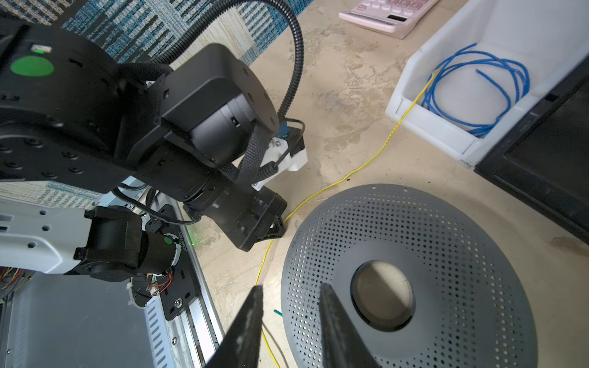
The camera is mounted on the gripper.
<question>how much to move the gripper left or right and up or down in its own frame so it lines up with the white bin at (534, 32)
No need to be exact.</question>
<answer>Right 289 mm; up 124 mm.</answer>
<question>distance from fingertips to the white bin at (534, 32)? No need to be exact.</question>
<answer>387 mm.</answer>
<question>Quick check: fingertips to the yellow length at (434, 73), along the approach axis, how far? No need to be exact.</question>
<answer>241 mm.</answer>
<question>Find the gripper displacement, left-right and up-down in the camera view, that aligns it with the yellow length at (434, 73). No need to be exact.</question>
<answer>Right 193 mm; up 84 mm.</answer>
